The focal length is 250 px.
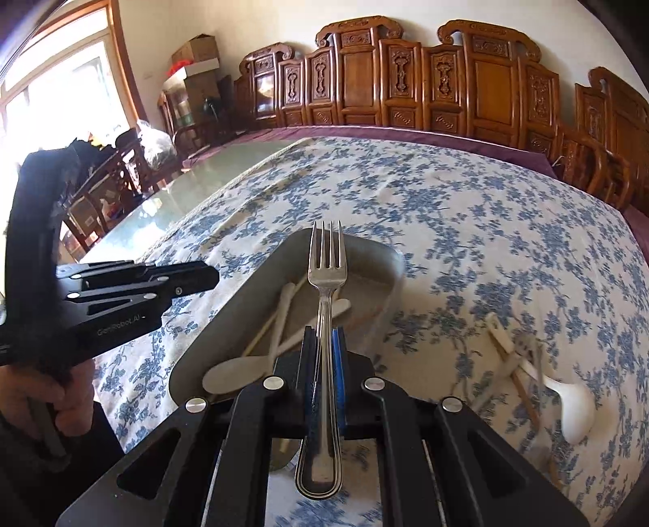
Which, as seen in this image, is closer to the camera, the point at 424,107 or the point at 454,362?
the point at 454,362

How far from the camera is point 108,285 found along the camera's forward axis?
133mm

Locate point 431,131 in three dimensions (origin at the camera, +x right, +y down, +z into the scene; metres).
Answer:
(0.534, -0.700, 0.998)

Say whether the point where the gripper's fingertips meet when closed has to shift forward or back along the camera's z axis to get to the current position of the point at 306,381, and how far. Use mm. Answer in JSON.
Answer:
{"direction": "back", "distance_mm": 45}

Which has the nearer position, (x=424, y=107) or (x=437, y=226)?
(x=437, y=226)

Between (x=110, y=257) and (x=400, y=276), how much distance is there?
630 millimetres

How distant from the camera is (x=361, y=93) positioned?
1.074 m

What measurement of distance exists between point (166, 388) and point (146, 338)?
0.089 m

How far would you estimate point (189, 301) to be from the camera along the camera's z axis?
28.9 centimetres

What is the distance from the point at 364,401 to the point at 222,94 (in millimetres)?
2241

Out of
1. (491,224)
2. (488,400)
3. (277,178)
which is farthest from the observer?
(277,178)

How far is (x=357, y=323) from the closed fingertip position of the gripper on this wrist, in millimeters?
104

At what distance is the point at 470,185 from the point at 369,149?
27.0 centimetres

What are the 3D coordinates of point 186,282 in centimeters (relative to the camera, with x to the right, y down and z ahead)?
(-9.3, 0.6, 15.2)

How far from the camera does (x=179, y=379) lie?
0.164 m

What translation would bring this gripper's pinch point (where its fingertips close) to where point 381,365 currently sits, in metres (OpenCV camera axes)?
(0.049, 0.041, 0.068)

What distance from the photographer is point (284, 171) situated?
52.8 cm

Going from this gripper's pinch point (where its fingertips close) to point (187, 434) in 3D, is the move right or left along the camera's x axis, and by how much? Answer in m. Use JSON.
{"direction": "left", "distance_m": 0.038}

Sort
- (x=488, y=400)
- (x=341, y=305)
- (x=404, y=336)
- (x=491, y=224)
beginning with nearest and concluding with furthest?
(x=488, y=400) < (x=404, y=336) < (x=341, y=305) < (x=491, y=224)

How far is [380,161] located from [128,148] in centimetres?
122.6

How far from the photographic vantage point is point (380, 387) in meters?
0.077

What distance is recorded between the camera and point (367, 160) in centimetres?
49.7

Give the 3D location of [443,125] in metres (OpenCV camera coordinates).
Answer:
(0.576, -0.712, 0.945)

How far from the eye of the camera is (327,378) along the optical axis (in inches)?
3.80

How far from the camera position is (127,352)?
9.57 inches

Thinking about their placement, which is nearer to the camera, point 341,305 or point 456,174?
point 341,305

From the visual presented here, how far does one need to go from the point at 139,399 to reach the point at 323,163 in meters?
0.542
